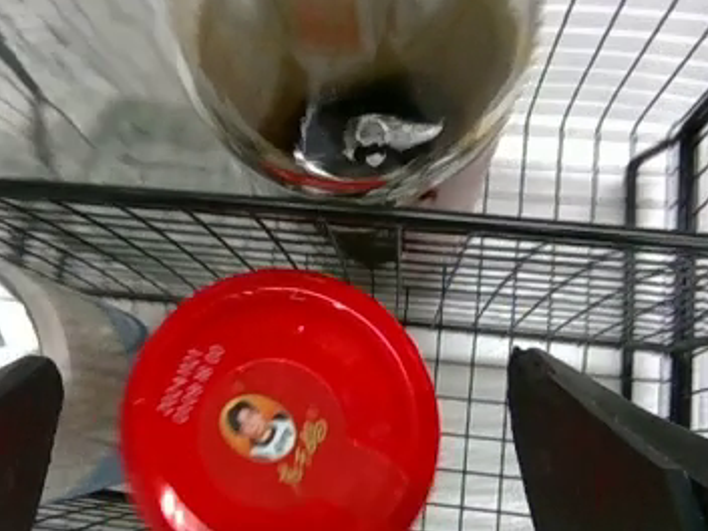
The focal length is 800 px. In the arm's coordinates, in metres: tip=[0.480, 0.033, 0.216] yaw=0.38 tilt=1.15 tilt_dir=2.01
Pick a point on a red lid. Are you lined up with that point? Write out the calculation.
Red lid: pixel (282, 433)
Spot straight below the gripper: (291, 377)
Offset right in the image ≈ -0.002 m
Offset up in the image ≈ -0.011 m
Image right, in the arm's axes = (cos(yaw), sin(yaw)) = (cos(0.38), sin(0.38)) = (0.929, 0.371)
Image up, in the arm's axes = (-sin(yaw), cos(yaw)) = (-0.371, 0.929)
Move = offset right · image right + offset up · image up = -0.002 · (0.929, 0.371) + (-0.011) · (-0.371, 0.929) = (0.002, -0.011) m
Goal = tip + move = (0.480, 0.033) + (0.002, -0.011) = (0.482, 0.022) m
Distance to move = √(0.002² + (-0.011)²) = 0.011 m
Lined up (within 0.02 m)? 0.011 < 0.02, so yes
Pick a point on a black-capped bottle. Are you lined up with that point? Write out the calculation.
Black-capped bottle: pixel (346, 23)
Spot straight below the gripper: (291, 377)
Offset right in the image ≈ 0.017 m
Offset up in the image ≈ 0.045 m
Image right, in the arm's axes = (cos(yaw), sin(yaw)) = (cos(0.38), sin(0.38)) = (0.929, 0.371)
Image up, in the arm's axes = (-sin(yaw), cos(yaw)) = (-0.371, 0.929)
Move = offset right · image right + offset up · image up = 0.017 · (0.929, 0.371) + 0.045 · (-0.371, 0.929) = (-0.001, 0.048) m
Goal = tip + move = (0.480, 0.033) + (-0.001, 0.048) = (0.479, 0.081) m
Distance to move = √((-0.001)² + 0.048²) = 0.048 m
Lined up (within 0.02 m)? 0.048 ≥ 0.02, so no
